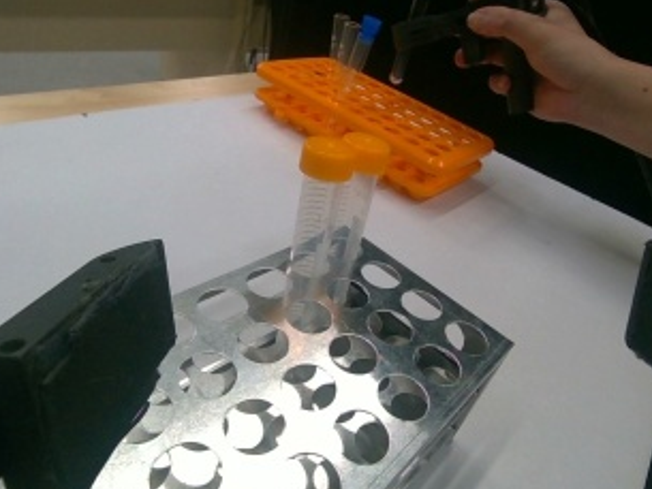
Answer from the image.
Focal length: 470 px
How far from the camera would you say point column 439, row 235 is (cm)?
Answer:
About 39.6 centimeters.
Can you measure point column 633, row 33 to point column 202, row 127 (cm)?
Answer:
~78.1 centimeters
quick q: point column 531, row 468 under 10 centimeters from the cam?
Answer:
No.
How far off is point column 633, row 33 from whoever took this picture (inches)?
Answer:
Around 30.9 inches.
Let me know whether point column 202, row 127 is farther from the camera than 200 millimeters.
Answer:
Yes.
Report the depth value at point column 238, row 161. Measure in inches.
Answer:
I'd say 16.7 inches.
